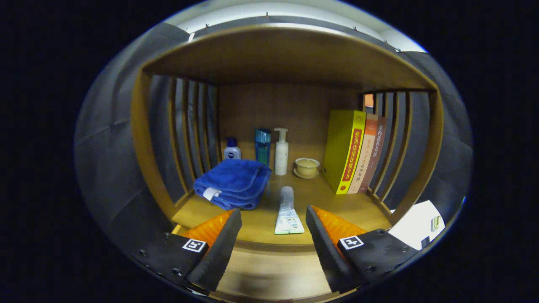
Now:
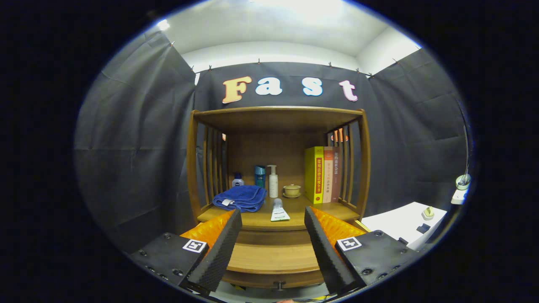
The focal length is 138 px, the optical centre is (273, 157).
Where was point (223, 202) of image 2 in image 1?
[205, 193]
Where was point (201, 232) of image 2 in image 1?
on the gripper
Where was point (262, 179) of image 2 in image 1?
[265, 147]
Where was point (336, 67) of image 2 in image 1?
[362, 32]
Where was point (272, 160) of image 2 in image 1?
[282, 123]
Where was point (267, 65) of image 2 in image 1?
[278, 19]
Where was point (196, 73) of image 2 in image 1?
[190, 33]
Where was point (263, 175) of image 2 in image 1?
[268, 143]
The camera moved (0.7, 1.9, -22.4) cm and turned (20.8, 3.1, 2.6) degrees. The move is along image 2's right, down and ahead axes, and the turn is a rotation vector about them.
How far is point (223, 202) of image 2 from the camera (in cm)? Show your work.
In image 1: (205, 193)
Lens distortion: too large to triangulate
Depth by eye ≈ 45.7 cm
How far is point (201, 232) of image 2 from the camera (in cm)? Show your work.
In image 1: it moves with the camera, so can't triangulate
Depth by eye ≈ 8.7 cm
